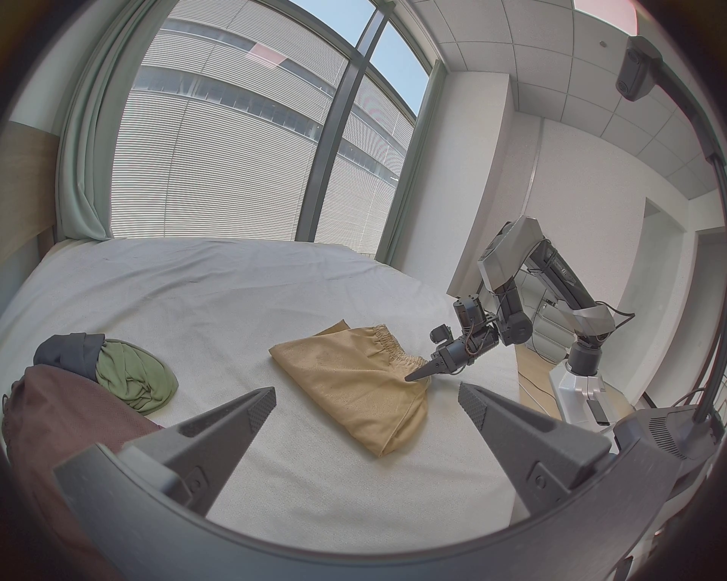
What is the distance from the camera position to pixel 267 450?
186 millimetres

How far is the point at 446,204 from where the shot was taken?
1.840 m

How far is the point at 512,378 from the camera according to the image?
47.5 centimetres

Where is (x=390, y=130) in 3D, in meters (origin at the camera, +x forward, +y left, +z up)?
(1.643, -0.274, 1.632)

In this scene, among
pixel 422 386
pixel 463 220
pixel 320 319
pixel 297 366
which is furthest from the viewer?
pixel 463 220

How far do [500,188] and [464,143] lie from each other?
0.839 m

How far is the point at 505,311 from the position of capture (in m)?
0.319

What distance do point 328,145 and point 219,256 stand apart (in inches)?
44.82

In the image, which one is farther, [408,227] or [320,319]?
[408,227]

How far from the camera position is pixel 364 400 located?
11.00 inches

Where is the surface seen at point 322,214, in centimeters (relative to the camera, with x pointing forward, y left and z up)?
(152.3, 33.7, 62.3)

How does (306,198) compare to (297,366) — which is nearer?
(297,366)

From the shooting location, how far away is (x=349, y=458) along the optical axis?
0.686 ft

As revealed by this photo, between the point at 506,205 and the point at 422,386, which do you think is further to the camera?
the point at 506,205

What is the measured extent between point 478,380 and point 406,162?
212.5cm

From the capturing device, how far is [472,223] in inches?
68.98

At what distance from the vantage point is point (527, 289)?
1949 millimetres

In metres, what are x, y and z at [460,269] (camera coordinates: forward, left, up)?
(2.034, -1.075, 0.229)

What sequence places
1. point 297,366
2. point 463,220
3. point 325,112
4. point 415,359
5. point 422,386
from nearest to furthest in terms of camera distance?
point 297,366 → point 422,386 → point 415,359 → point 325,112 → point 463,220

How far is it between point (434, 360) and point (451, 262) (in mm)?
1821

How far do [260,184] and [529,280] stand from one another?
2.764 meters

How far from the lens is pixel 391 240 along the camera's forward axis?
2122 mm

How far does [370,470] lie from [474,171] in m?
2.315
